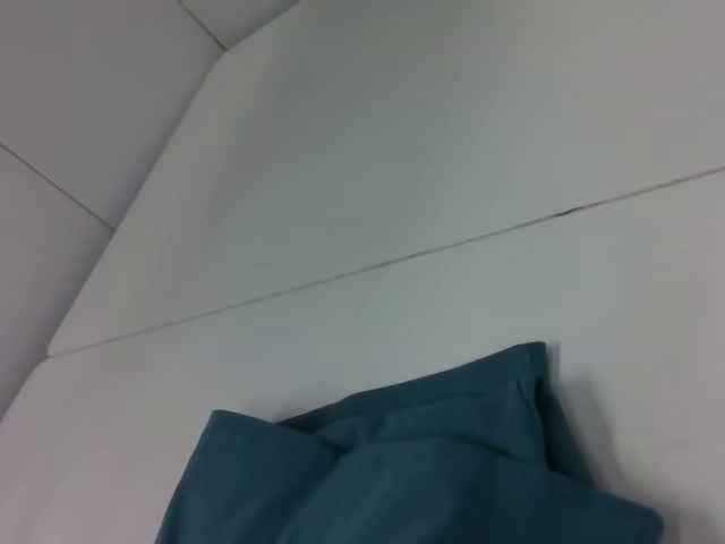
Prompt: Can you tell if point <605, 455> is more than 100 mm away from the camera?
Response: Yes.

Prompt: From where this photo was taken, how far away is point <694, 496>, in mm? No need to be exact.
Response: It's roughly 258 mm from the lens.

Prompt: Let me know the depth of point <154, 28>. In mm, please. No need to be exact.
Response: Looks like 1074 mm.

Prompt: How much more distant from the viewpoint is point <113, 324> than point <579, 226>, in mm? No need to be exact.
Response: 373 mm behind.

Prompt: I need to know: is point <147, 77> over 1800 mm from the camera?
Response: No.

Prompt: From where this photo was taken, how far away is point <185, 283>, in mm? No need to be exact.
Response: Close to 693 mm.

Prompt: Distance of point <154, 28> relative to point <185, 283>, in mm? No need to be exact.
Response: Roughly 565 mm in a straight line.

